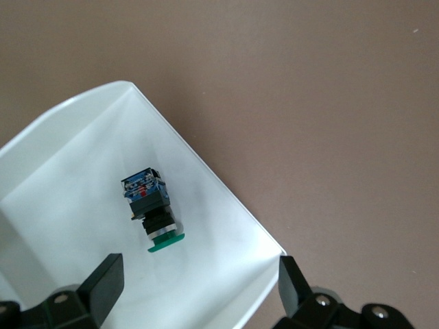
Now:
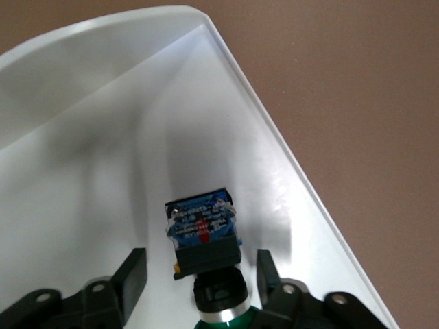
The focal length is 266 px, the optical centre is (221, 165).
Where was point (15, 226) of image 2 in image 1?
[44, 216]
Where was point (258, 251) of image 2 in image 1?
on the gripper
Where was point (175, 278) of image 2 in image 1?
[132, 219]
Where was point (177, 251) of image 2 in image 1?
[130, 203]
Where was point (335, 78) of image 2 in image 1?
[229, 99]
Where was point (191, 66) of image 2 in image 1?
[128, 110]
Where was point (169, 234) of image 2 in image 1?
[125, 196]
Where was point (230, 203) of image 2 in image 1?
[156, 175]
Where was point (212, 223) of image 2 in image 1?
[145, 186]
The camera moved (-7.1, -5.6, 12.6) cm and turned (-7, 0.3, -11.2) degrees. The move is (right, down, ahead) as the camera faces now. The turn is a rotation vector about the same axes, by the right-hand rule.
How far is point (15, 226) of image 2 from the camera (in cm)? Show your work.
In image 1: (44, 216)
Lens distortion: small
Corrected for the turn = (44, 216) rotated by (7, -0.3, 11.2) degrees = (40, 148)
Parallax in y = 148 - 226 = -78 px
Pixels from centre = 148 - 165 = -17 px
Depth = (focal length * move down - pixels from centre * move ahead) / parallax = (266 * (-5.6) - (-17) * 12.6) / (-78) = (-1489.6 - (-214.2)) / (-78) = -1275.4 / (-78) = 16.4 cm
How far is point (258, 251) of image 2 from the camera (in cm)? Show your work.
In image 1: it moves with the camera, so can't triangulate
Estimated depth: about 14.7 cm
